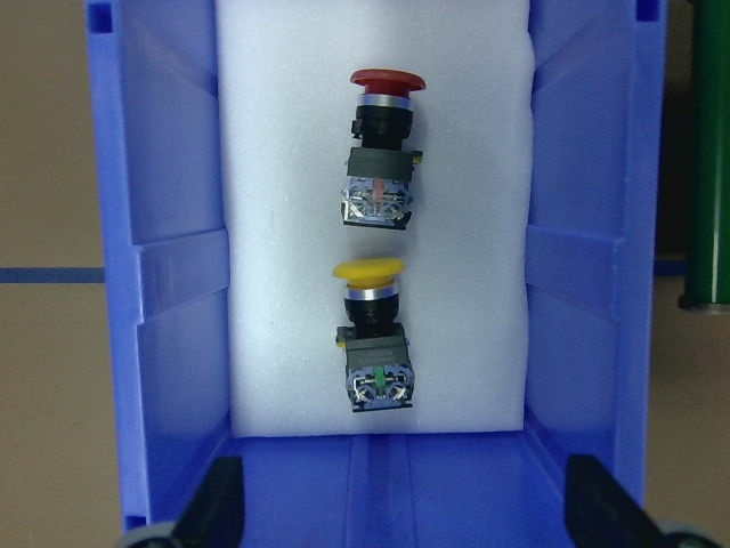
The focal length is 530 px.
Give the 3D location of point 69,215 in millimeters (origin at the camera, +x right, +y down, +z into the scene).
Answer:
(-186, -38, 328)

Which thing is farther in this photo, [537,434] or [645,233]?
[537,434]

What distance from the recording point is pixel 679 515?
35.3cm

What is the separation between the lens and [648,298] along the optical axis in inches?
7.56

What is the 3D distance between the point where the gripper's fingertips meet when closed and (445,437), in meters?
0.157

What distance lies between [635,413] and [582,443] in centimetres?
3.9

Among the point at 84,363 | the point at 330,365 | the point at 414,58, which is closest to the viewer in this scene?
the point at 414,58

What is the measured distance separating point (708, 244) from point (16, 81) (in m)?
0.398

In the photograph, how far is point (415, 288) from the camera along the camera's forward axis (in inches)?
11.90

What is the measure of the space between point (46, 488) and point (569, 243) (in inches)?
14.17

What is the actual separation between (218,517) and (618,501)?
0.091 m

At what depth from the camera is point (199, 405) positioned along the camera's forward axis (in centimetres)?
26.0

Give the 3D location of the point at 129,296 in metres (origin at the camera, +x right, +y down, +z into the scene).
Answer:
(-0.089, 0.007, 0.197)

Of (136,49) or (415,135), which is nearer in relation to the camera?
(136,49)

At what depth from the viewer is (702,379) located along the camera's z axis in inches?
13.41

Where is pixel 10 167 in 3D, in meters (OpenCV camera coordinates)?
(-0.220, -0.067, 0.324)

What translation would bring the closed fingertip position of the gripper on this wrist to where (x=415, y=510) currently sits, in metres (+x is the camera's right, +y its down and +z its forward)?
(0.010, 0.052, 0.086)

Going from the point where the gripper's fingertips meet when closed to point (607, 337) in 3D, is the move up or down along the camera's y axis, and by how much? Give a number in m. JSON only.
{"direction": "up", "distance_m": 0.034}

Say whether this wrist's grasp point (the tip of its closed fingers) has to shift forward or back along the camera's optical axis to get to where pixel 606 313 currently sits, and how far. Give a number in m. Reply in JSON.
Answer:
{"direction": "forward", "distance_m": 0.042}

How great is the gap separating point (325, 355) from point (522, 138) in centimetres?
16.5

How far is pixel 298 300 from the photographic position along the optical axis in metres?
0.304

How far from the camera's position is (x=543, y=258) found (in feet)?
0.885

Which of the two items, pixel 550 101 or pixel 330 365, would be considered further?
pixel 330 365

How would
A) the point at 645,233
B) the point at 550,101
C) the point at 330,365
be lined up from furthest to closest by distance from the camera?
the point at 330,365
the point at 550,101
the point at 645,233

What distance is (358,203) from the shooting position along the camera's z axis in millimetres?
268

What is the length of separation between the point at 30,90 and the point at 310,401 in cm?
25.2

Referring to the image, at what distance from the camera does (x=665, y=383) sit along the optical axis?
0.341 m
